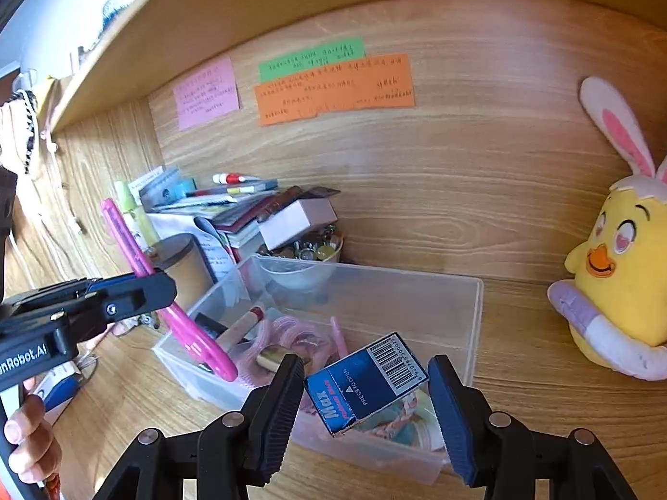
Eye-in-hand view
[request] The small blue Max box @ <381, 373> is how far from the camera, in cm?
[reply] Roughly 11.9 centimetres
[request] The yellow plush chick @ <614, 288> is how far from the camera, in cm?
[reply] Roughly 17.3 centimetres
